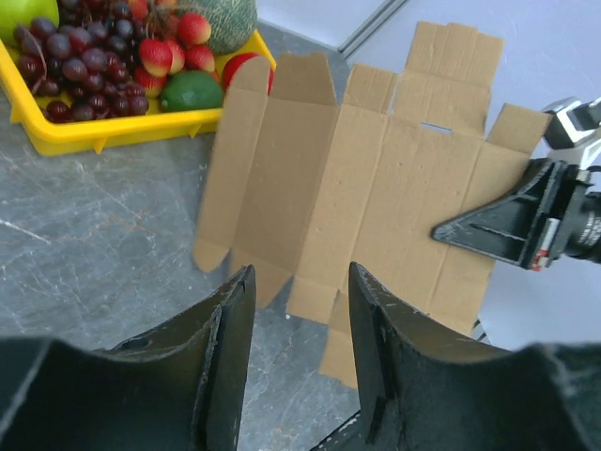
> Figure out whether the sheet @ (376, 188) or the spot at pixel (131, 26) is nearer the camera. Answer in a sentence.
Weighing the spot at pixel (131, 26) against the sheet @ (376, 188) for camera distance, the nearer is the sheet @ (376, 188).
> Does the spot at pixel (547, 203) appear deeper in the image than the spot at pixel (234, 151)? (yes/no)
no
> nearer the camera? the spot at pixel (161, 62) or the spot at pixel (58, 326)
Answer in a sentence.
Of the two, the spot at pixel (161, 62) and the spot at pixel (58, 326), the one nearest the camera is the spot at pixel (58, 326).
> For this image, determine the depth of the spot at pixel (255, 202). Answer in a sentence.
The estimated depth of the spot at pixel (255, 202) from the camera is 37.8 centimetres.
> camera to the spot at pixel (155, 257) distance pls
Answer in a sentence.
Relative to the camera, the spot at pixel (155, 257) sits at a depth of 39.4 centimetres.
